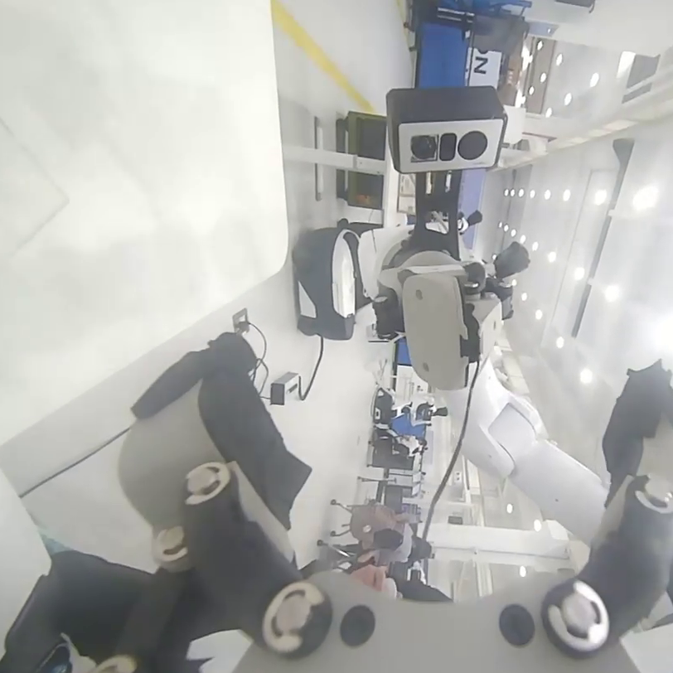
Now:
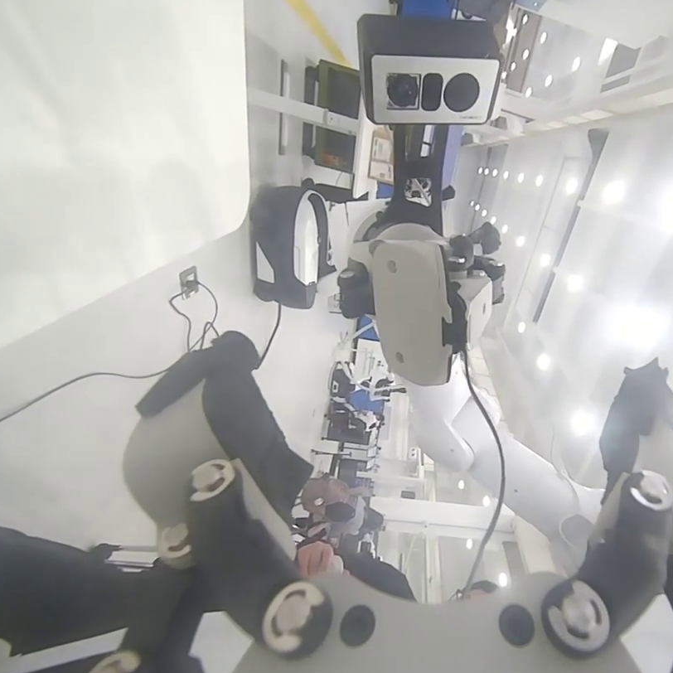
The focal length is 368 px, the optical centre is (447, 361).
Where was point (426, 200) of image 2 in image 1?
[445, 229]
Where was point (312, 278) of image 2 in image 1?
[350, 311]
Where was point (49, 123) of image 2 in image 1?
[126, 201]
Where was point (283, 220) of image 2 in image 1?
[321, 258]
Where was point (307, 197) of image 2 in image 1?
[342, 236]
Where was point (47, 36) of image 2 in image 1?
[125, 134]
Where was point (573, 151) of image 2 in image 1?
[599, 163]
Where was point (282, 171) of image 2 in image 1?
[319, 214]
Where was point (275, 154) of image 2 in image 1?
[312, 200]
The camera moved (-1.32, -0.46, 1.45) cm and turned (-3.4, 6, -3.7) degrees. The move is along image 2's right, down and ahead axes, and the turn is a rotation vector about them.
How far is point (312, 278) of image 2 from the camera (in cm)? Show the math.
Same point in image 1: (350, 311)
Lens distortion: small
Without the rotation = (350, 311) rotated by (3.4, -6, 3.7) degrees = (311, 279)
Disparity in x = 311 - 312 = -1 px, too small to triangulate
Depth by eye ≈ 225.8 cm
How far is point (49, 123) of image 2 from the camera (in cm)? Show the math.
Same point in image 1: (126, 201)
Lens distortion: small
Without the rotation = (126, 201) rotated by (3.4, -6, 3.7) degrees = (53, 130)
Disparity in y = 130 - 123 = 7 px, too small to triangulate
Depth by eye ≈ 20.6 cm
